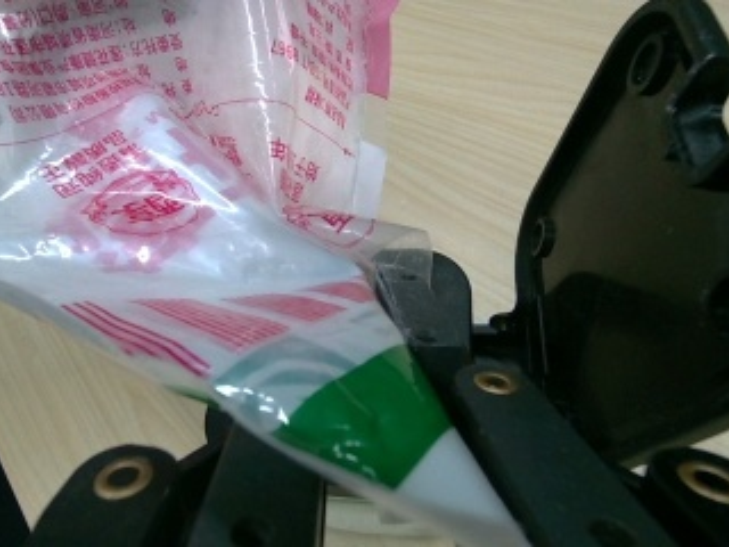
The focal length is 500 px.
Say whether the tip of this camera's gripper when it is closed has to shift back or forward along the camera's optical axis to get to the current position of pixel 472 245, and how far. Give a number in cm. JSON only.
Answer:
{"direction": "forward", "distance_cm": 14.6}

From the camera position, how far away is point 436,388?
0.257 feet

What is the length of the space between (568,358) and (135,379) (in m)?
0.218

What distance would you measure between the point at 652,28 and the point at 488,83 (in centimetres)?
27.9

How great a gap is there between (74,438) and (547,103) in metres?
0.323

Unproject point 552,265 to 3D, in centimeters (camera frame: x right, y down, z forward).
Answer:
(3.6, -0.2, 9.9)

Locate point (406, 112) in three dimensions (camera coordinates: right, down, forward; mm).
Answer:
(27, -105, 329)

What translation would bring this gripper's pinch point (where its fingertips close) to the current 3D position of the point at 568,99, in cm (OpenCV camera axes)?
(12.4, -11.2, 19.8)

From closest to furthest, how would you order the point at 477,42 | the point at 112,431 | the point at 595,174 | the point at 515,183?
the point at 595,174 < the point at 112,431 < the point at 515,183 < the point at 477,42

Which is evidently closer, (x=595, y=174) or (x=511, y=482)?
(x=511, y=482)

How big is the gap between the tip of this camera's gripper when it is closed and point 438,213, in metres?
0.171

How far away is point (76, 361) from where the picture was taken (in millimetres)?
253

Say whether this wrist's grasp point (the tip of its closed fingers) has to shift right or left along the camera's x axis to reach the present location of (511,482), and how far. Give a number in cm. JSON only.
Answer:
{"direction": "right", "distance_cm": 1.8}

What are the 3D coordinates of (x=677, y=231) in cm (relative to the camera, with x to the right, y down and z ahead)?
(3.7, -0.5, 6.2)

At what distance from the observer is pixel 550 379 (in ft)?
0.311

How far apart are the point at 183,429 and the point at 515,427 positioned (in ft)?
0.640

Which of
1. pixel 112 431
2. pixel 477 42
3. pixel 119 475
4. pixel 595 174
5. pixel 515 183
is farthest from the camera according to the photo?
pixel 477 42

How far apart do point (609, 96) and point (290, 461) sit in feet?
0.238

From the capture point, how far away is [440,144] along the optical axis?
306 mm

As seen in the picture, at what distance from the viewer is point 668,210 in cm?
6.5

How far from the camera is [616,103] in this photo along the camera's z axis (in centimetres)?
7.9

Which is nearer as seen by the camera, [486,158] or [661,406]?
[661,406]

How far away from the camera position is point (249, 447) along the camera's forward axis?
0.203 ft

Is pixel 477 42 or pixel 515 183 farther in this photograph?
pixel 477 42

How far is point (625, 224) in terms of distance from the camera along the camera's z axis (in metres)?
0.074

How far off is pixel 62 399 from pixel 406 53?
0.321 meters

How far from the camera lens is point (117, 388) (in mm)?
240
